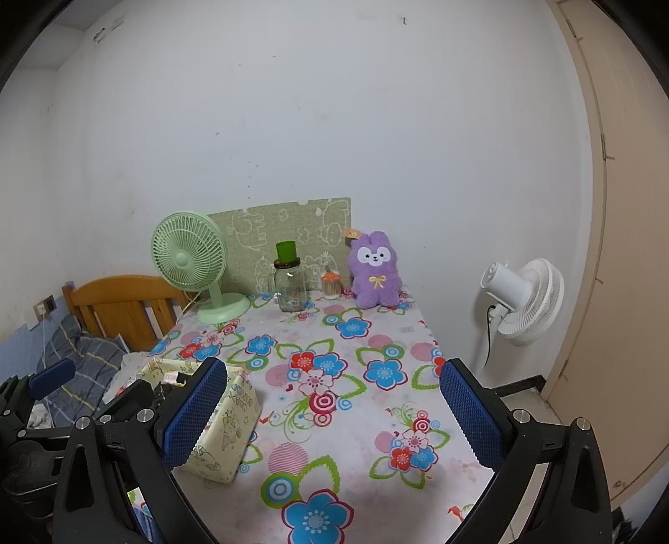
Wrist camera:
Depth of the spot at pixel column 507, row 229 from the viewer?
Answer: 29.1 inches.
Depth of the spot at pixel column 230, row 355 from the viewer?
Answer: 21.4 inches.
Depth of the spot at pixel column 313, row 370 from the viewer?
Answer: 19.1 inches.
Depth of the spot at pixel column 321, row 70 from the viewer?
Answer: 22.0 inches.
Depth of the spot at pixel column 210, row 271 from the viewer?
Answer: 23.6 inches.
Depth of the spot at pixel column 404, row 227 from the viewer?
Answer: 29.7 inches.
